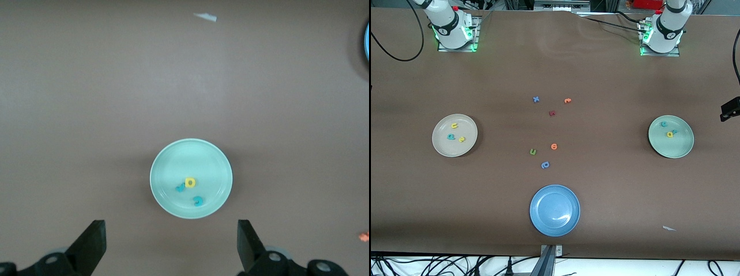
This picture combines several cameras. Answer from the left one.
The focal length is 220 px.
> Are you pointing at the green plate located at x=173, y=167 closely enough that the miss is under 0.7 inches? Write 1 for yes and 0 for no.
0
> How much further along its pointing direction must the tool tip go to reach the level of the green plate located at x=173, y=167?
~38.5 centimeters
